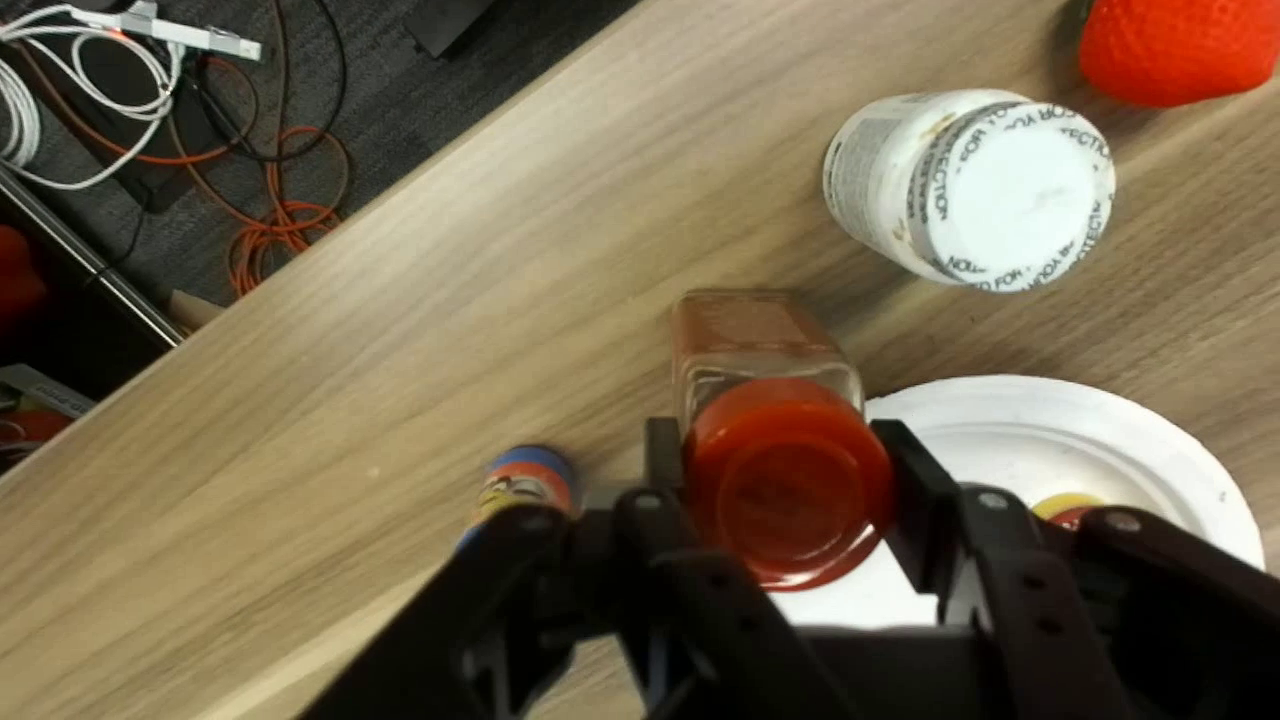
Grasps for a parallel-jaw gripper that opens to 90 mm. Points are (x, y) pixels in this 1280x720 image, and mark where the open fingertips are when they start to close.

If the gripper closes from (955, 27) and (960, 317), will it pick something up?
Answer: Yes

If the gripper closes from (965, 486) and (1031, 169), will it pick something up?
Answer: No

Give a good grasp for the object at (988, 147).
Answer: [[908, 311], [1001, 45]]

